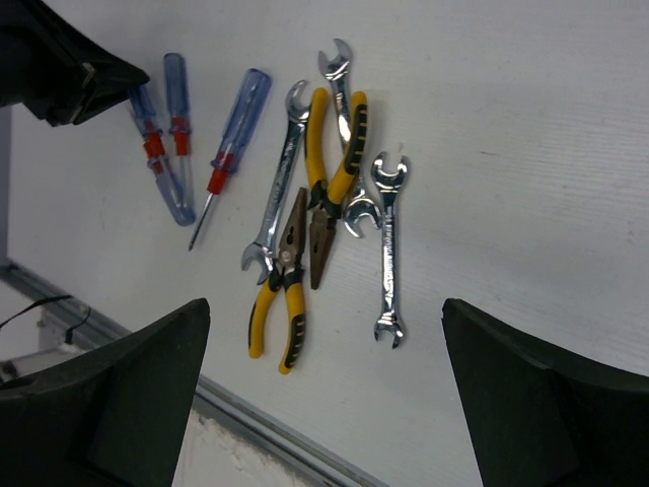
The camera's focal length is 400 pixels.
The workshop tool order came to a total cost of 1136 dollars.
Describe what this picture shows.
A wrist or gripper camera looks down at hand tools laid out on a pale surface, with dark gripper parts at the edges of the view.
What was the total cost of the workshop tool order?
1136 dollars
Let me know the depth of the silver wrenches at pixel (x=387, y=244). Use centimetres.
Roughly 30.7 cm.
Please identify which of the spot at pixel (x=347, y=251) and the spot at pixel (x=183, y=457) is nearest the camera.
The spot at pixel (x=347, y=251).
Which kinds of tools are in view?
Pliers, wrenches and screwdrivers
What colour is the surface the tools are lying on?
The surface is a pale whitish grey.
